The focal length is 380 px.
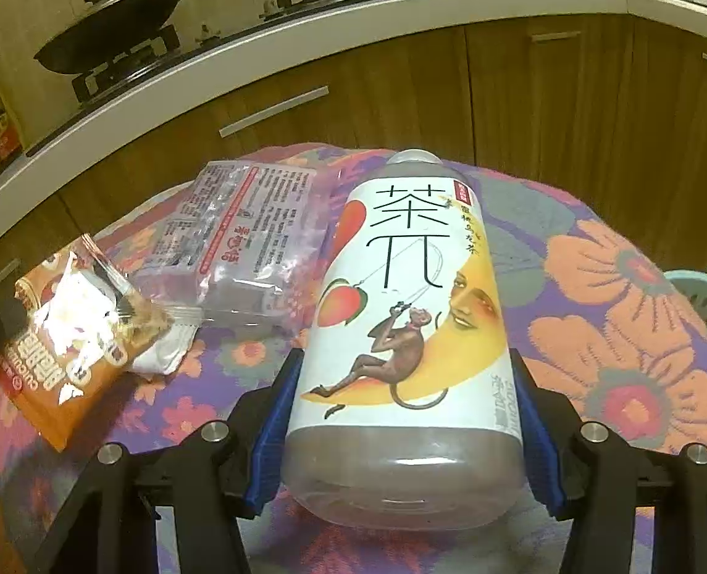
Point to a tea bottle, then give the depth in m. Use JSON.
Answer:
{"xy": [409, 321], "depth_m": 0.098}

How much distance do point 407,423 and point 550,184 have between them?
81.2 cm

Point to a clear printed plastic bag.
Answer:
(242, 241)

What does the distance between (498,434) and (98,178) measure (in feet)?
1.586

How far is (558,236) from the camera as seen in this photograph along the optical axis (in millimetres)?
201

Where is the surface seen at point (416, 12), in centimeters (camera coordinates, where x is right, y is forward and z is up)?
(6.9, 39.4, 35.4)

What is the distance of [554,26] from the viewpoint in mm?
476

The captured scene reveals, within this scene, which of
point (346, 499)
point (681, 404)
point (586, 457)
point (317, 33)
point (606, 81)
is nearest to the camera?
point (586, 457)

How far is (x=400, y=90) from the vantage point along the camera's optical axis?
0.471m

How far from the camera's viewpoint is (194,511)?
5.7 centimetres

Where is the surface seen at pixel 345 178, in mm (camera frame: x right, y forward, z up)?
(-7, 289, 84)

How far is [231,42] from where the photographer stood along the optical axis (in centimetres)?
38.3

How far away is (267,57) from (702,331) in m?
0.469

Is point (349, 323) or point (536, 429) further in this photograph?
point (349, 323)

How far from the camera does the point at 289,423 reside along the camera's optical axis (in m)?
0.091

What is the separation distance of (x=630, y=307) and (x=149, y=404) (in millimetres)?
264

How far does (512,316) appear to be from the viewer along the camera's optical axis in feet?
0.571

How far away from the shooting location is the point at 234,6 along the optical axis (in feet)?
2.381

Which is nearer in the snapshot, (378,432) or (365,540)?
(378,432)
